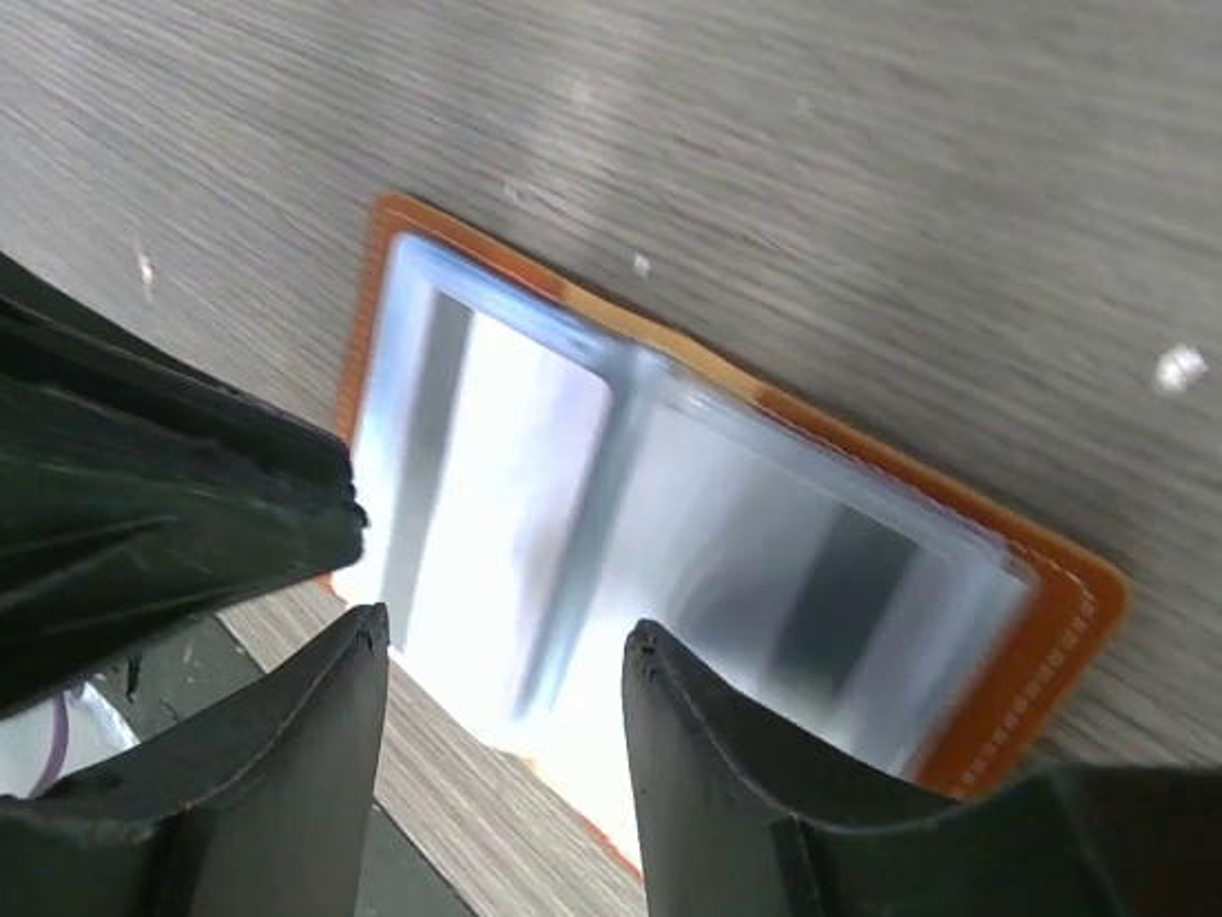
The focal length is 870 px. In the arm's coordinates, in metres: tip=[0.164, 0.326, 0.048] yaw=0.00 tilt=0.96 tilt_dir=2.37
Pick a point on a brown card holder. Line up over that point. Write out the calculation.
Brown card holder: at (1076, 608)
Going straight down, the gripper lands at: (595, 601)
Gap right in the image ≈ 0.077 m
Gap up in the image ≈ 0.018 m
Image right, in the arm's axes = (cos(yaw), sin(yaw)) = (cos(0.00), sin(0.00)) = (1.000, 0.000)
Image up, in the arm's axes = (-sin(yaw), cos(yaw)) = (0.000, 1.000)
Move = gap right × image right + gap up × image up = 0.077 × (1.000, 0.000) + 0.018 × (0.000, 1.000) = (0.077, 0.018) m
Goal = tip + move = (0.164, 0.326) + (0.077, 0.018) = (0.241, 0.344) m
Length of the move = √(0.077² + 0.018²) = 0.079 m
Lined up to begin with (within 0.02 m)? 0.079 ≥ 0.02, so no
